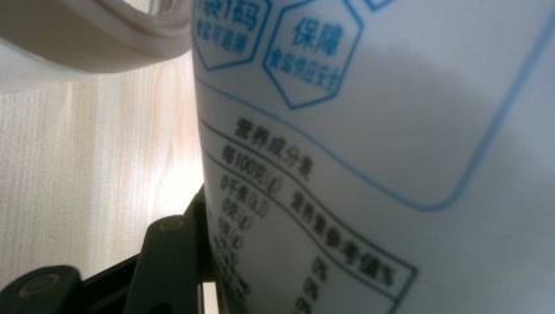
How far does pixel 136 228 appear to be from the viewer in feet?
0.581

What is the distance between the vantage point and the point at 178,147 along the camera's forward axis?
0.232m

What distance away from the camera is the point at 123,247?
6.50 inches

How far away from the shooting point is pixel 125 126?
0.572 ft

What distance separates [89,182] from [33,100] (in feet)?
0.150

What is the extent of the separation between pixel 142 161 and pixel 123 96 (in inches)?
1.69

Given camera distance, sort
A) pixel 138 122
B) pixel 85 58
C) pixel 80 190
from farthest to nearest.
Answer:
pixel 138 122 > pixel 80 190 > pixel 85 58

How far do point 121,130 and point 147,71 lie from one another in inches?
2.09

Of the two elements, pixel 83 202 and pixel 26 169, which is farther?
pixel 83 202

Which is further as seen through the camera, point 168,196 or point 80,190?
point 168,196

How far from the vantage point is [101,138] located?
0.156 m

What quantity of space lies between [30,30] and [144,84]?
0.164 metres

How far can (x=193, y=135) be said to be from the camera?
0.838 feet

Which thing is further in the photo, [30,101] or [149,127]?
[149,127]

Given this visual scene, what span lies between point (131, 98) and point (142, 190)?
0.060 m

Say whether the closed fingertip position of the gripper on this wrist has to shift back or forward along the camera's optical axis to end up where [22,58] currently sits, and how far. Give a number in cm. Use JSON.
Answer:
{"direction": "back", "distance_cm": 6.1}

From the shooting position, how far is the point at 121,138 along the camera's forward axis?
0.559 feet

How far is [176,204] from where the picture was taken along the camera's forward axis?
0.725 ft

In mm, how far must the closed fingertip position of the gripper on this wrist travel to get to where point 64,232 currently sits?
113

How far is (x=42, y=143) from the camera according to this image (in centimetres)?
12.5

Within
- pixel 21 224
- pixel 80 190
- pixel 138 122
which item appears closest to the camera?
pixel 21 224

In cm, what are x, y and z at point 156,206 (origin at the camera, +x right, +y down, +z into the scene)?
(-8.4, 3.4, 19.8)

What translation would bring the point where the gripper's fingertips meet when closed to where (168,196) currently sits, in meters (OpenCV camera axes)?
(-0.090, 0.023, 0.100)

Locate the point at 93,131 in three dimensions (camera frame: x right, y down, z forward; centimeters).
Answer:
(-9.8, -1.4, 15.2)

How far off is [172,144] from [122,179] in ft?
0.193

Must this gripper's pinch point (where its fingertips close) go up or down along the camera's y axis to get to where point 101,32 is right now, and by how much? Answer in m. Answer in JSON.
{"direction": "up", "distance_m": 0.027}

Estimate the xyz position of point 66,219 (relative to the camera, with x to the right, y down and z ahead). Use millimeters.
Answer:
(-99, 29, 132)
